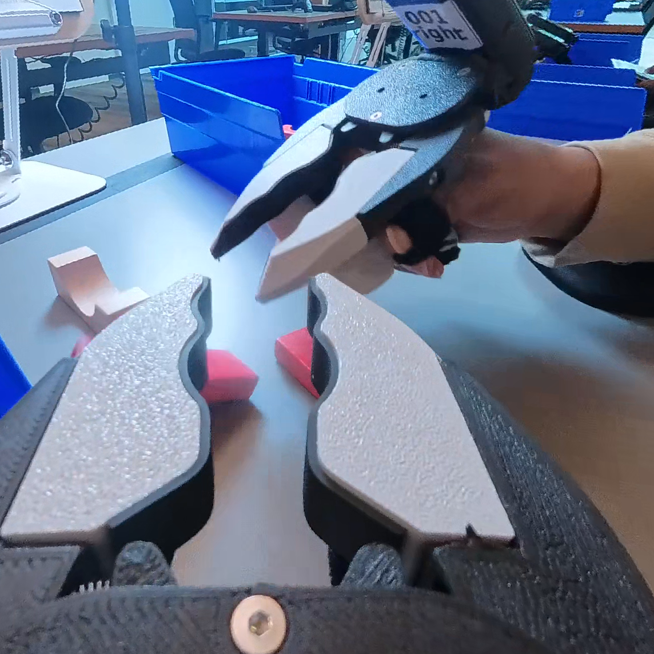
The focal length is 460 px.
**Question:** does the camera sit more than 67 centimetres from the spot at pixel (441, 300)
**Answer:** No

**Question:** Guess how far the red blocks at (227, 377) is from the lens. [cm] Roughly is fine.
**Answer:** ~23 centimetres

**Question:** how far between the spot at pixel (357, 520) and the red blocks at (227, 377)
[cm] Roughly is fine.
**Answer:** ~17 centimetres

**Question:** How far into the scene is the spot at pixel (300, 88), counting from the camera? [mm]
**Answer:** ~631 millimetres

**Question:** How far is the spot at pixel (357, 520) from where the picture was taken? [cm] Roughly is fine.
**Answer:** ~7 centimetres

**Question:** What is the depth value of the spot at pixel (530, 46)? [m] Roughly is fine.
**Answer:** ~0.23 metres

